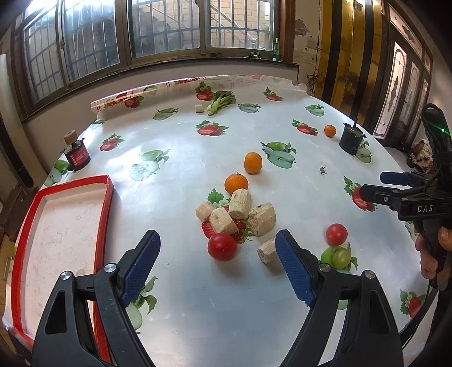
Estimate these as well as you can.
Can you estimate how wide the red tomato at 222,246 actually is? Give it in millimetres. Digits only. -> 33
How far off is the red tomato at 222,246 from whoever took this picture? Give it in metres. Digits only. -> 0.176
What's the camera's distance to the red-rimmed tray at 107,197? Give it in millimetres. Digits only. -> 228
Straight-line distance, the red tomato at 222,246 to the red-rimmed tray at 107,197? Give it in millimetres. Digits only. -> 186
